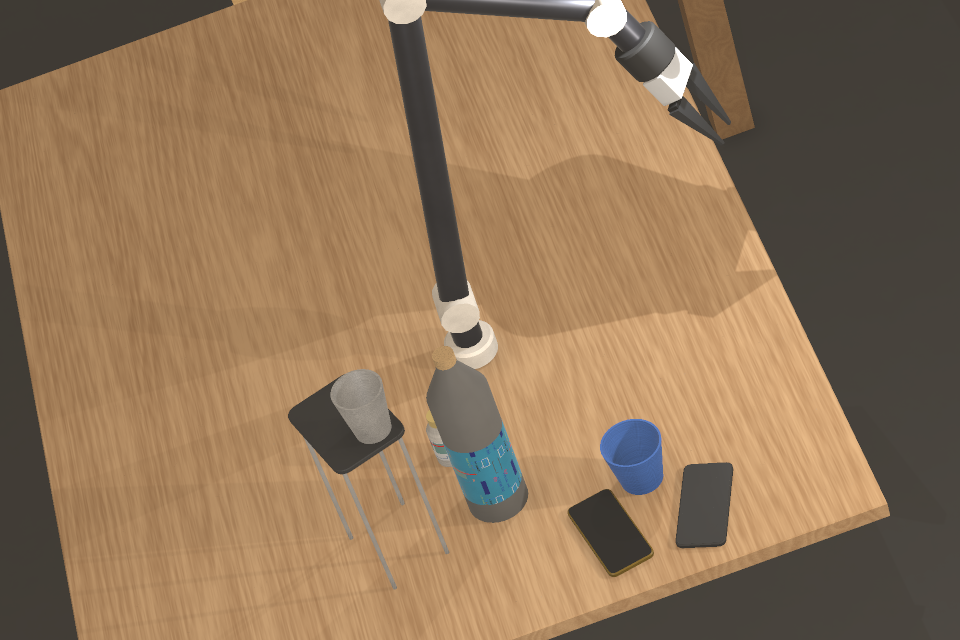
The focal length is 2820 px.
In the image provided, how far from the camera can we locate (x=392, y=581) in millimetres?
3937

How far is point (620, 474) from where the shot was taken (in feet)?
12.856

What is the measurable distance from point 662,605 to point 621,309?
75.7cm

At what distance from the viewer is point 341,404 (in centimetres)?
375.7

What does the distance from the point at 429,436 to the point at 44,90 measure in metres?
1.249

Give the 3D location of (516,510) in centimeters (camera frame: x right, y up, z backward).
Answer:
(5.2, -26.9, -398.4)

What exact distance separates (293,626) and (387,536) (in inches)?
7.49

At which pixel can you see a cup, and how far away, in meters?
[363,405], 3.788 meters

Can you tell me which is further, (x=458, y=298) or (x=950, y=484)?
(x=950, y=484)

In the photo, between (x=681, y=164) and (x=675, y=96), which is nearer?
(x=675, y=96)

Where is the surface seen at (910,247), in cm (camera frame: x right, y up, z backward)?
(79.3, 13.4, -519.1)

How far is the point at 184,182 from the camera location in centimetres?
465.8

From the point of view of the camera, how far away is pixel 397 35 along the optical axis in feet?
12.377

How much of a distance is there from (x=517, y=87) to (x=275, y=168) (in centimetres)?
41.8

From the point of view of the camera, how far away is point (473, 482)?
3927 mm

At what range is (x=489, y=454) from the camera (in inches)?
153.13

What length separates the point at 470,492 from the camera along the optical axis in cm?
395.1

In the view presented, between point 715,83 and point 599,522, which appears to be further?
point 715,83
